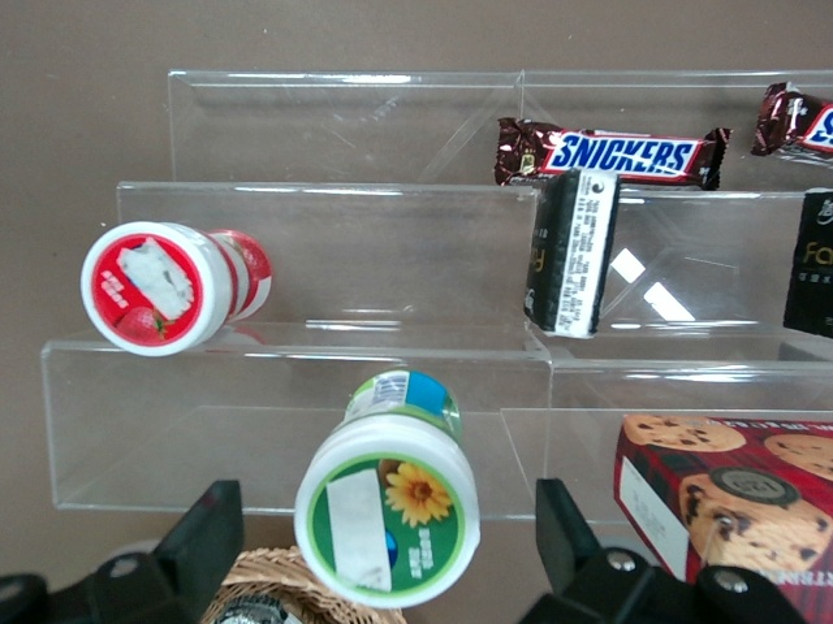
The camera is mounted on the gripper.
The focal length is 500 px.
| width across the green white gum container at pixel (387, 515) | 0.053 m |
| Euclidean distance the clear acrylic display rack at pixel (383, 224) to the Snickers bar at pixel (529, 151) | 0.113 m |
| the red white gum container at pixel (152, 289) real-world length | 0.087 m |
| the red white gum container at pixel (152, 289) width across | 0.053 m |
